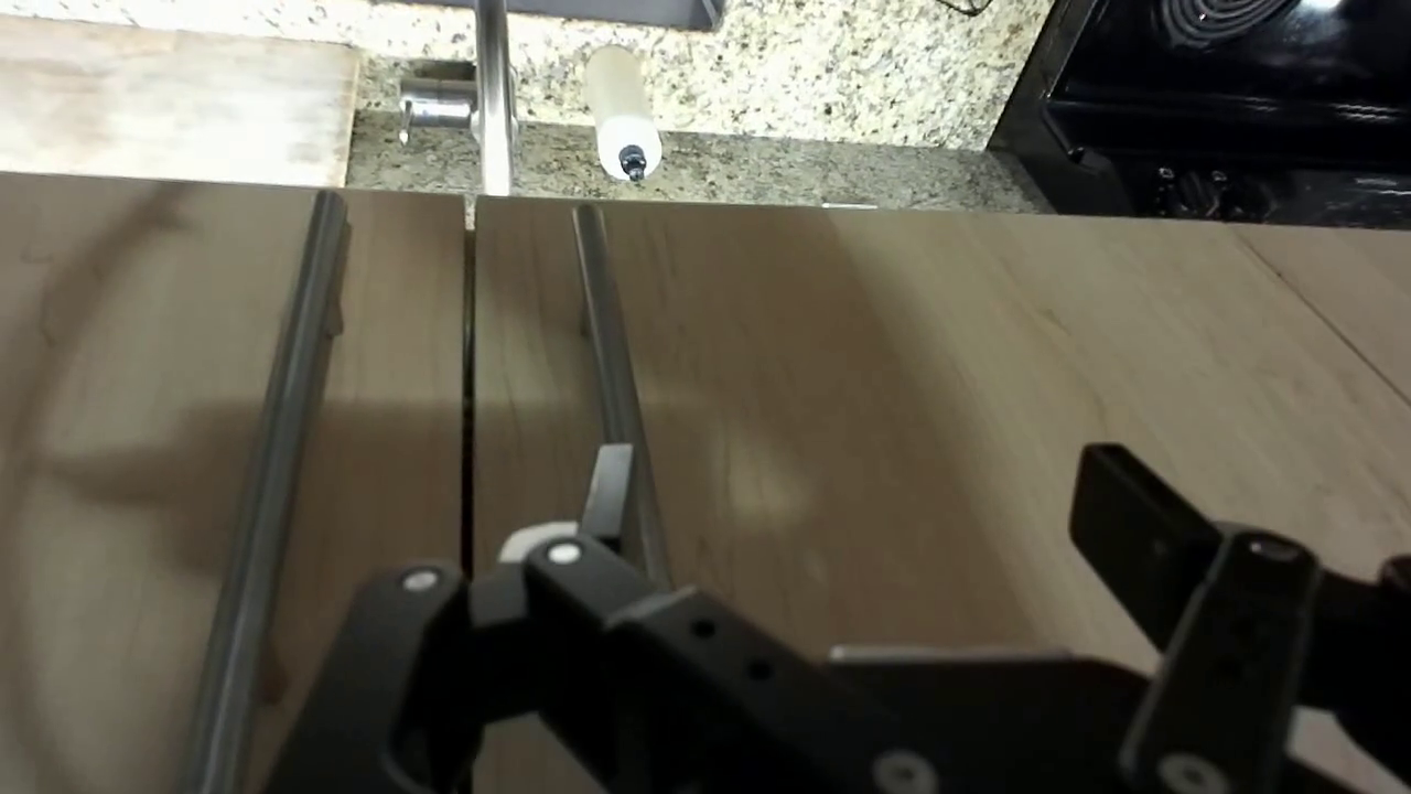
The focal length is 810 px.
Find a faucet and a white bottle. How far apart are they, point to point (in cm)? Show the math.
Faucet: pixel (443, 103), depth ≈ 84.3 cm
White bottle: pixel (614, 92), depth ≈ 85.0 cm
Offset across the image ≈ 17.8 cm
Depth offset = 85.0 − 84.3 = 0.7 cm
Distance = √(offset across the image² + depth offset²) = √(17.8² + 0.7²) = 17.8 cm
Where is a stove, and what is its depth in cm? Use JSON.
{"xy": [1203, 108], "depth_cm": 102.6}
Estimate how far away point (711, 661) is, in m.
0.087
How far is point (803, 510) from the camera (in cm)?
26.7
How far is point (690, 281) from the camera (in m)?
0.337
